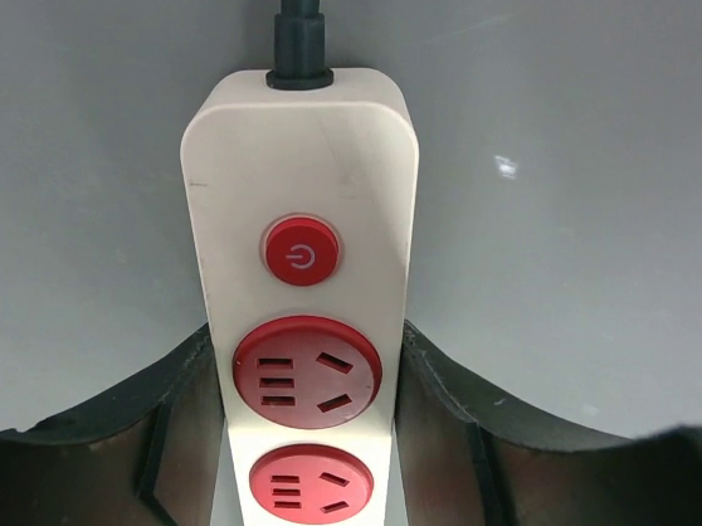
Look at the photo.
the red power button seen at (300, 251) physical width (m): 0.015
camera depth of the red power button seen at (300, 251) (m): 0.099
